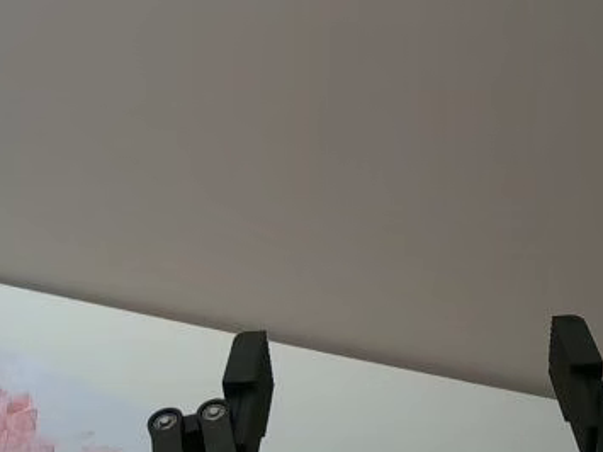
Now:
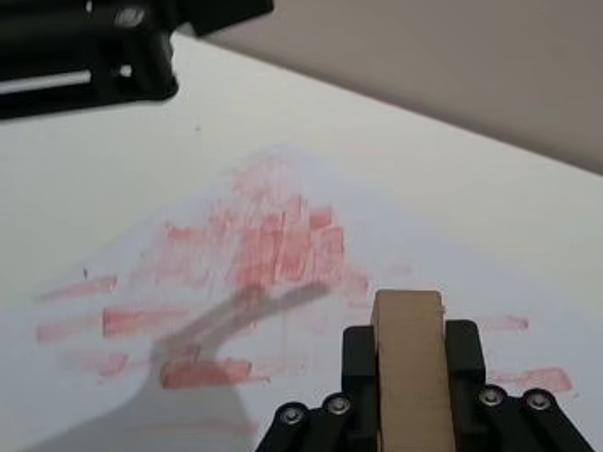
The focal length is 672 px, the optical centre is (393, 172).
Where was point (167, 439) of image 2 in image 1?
out of view
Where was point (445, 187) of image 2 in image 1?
[131, 365]
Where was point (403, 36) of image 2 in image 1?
[103, 248]
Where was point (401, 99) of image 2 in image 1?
[107, 300]
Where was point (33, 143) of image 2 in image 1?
out of view
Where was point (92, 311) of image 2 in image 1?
out of view
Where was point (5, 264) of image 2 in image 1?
out of view
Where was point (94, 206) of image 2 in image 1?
out of view
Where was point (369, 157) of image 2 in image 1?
[68, 349]
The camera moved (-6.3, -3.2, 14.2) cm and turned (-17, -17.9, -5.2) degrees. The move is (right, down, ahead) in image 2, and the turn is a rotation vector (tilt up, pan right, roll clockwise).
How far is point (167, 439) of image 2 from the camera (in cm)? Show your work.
Same point in image 1: out of view, so can't triangulate
Depth by eye ≈ 28.0 cm
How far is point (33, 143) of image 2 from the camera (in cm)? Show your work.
Same point in image 1: out of view, so can't triangulate
Depth by eye ≈ 43.7 cm
